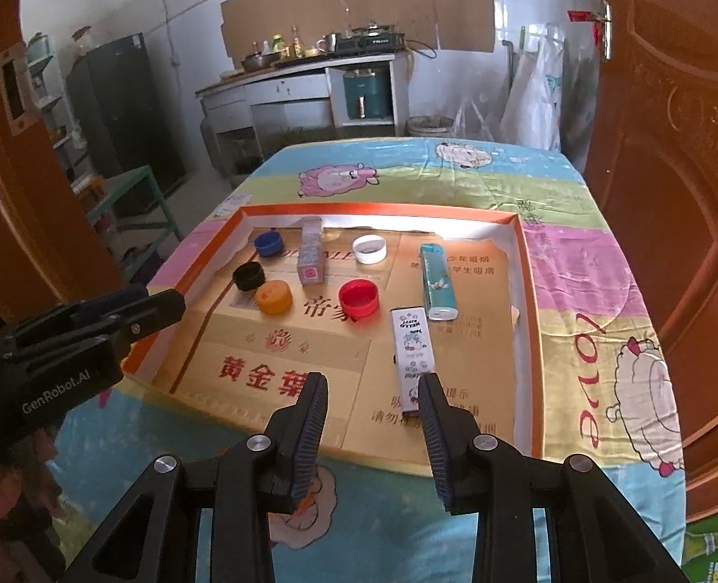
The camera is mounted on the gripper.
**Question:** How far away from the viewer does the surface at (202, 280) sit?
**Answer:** Roughly 29.6 cm from the viewpoint.

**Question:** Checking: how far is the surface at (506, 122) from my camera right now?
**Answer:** Its depth is about 119.2 cm.

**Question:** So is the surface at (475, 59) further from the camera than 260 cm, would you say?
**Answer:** No

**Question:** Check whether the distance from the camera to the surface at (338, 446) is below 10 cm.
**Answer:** No

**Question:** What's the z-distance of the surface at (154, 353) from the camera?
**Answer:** About 23.6 cm.

